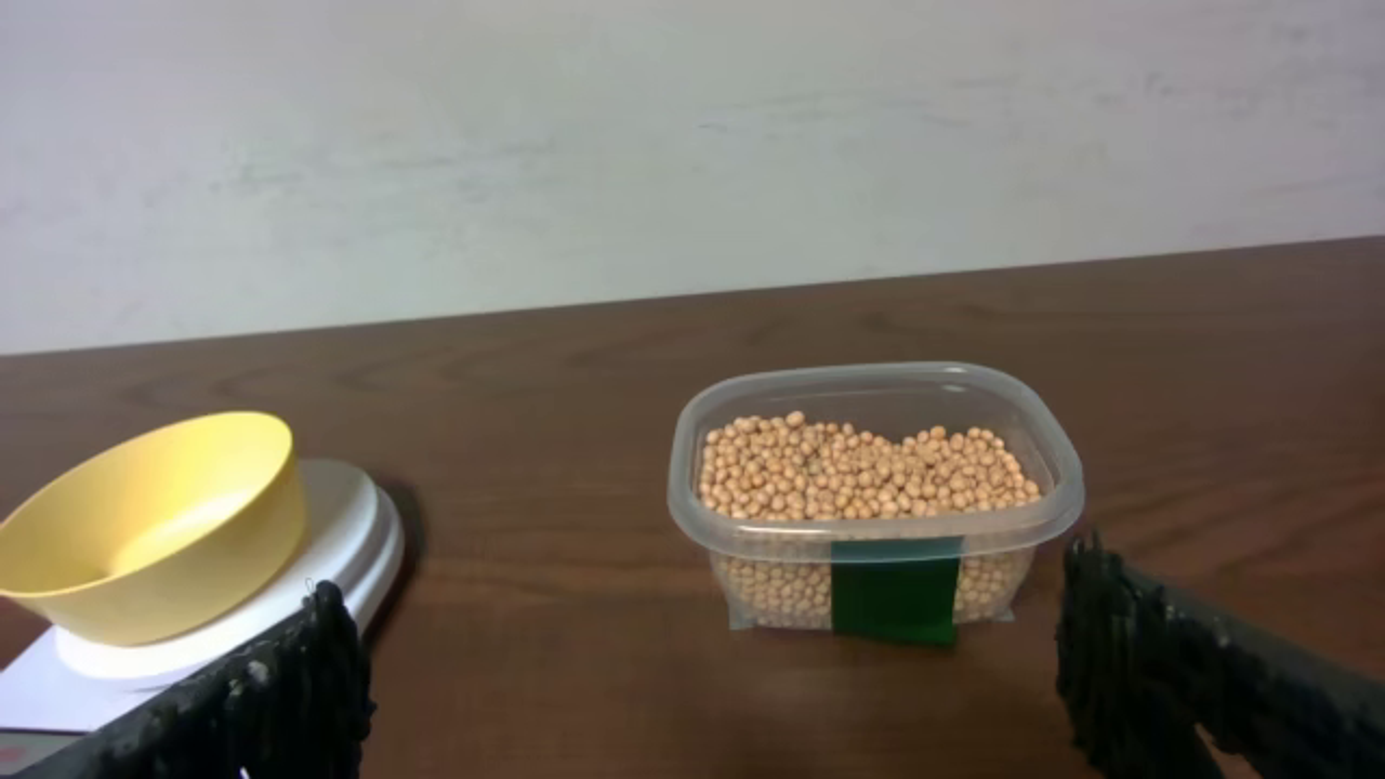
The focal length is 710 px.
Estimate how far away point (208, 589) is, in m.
0.278
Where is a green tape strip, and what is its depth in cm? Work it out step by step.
Location: (892, 596)
Endpoints: (832, 591), (953, 591)
Size in pixels = 953 - 832 = 121 px
Real size ≈ 4.6 cm
Distance = focal length * real size / size in pixels = 710 * 4.6 / 121 = 27.0 cm
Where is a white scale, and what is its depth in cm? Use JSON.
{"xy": [74, 682], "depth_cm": 29.4}
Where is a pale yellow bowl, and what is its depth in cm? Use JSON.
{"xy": [161, 531], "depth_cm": 33.8}
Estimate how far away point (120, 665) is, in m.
0.282
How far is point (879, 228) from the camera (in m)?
0.580
